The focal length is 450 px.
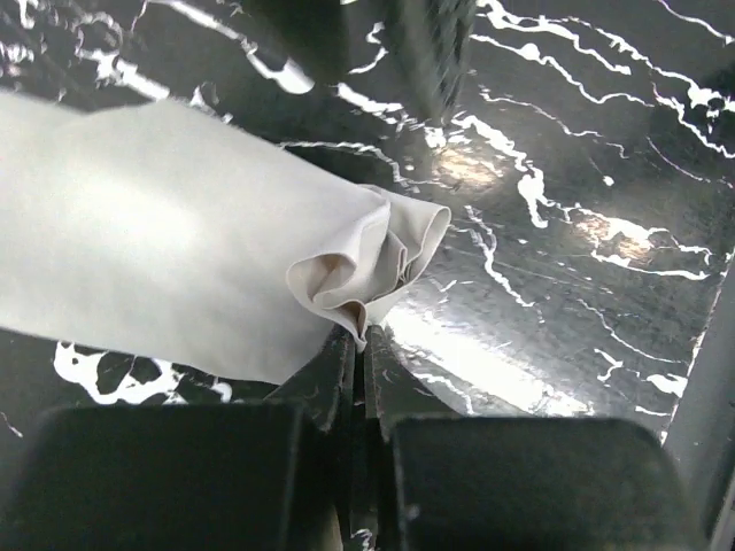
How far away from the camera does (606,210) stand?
16.7cm

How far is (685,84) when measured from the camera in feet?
0.580

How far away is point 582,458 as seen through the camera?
0.032 metres

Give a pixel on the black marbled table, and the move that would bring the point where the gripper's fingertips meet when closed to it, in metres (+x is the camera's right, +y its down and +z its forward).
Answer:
[597,150], offset (0.090, -0.069, 0.022)

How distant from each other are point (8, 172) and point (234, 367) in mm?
101

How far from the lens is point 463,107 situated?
172 millimetres

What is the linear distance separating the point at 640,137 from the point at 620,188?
24 mm

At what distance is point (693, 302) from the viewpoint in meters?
0.163

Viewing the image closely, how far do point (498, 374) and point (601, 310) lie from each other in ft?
0.147

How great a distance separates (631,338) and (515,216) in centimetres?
6.0

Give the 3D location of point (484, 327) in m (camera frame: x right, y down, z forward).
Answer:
(0.041, 0.017, 0.159)

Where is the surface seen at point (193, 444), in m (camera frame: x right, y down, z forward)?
(-0.013, 0.012, 0.032)

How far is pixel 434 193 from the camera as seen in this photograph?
166mm

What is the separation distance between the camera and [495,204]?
6.54 inches

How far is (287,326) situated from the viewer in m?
0.152

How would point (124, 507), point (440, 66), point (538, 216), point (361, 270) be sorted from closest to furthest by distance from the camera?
1. point (124, 507)
2. point (440, 66)
3. point (361, 270)
4. point (538, 216)

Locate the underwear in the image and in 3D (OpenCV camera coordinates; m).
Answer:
[173,230], at (-0.066, -0.017, 0.150)

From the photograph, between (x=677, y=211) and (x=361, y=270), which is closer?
(x=361, y=270)

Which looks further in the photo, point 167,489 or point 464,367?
point 464,367
